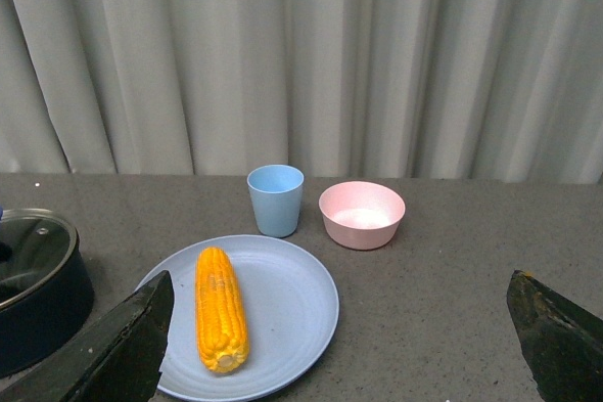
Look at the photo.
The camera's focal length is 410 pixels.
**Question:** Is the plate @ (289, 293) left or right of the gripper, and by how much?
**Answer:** 1.9 cm left

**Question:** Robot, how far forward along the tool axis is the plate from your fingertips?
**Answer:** 27.5 cm

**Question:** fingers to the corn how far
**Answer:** 30.5 cm

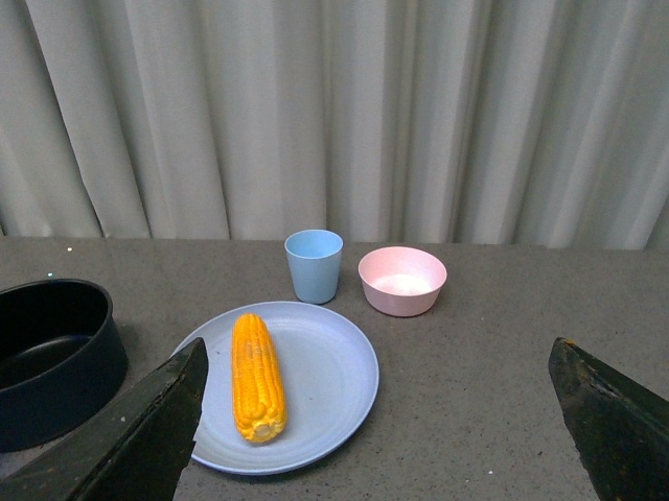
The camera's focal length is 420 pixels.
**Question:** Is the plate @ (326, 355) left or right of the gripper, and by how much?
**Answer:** 1.9 cm left

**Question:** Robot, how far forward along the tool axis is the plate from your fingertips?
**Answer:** 28.3 cm

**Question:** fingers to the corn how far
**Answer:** 30.3 cm

